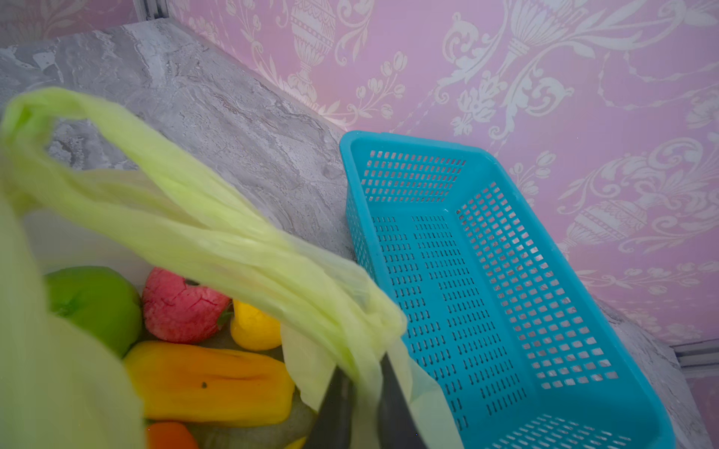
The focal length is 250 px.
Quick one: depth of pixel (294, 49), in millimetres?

Close to 440 mm.

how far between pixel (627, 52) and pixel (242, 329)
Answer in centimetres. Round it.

Close to 48 cm.

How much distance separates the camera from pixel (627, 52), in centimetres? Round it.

Maybe 28 cm.

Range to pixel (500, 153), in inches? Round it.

Approximately 16 in.

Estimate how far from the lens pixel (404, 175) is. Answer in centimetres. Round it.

Roughly 36 cm.

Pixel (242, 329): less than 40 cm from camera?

Yes

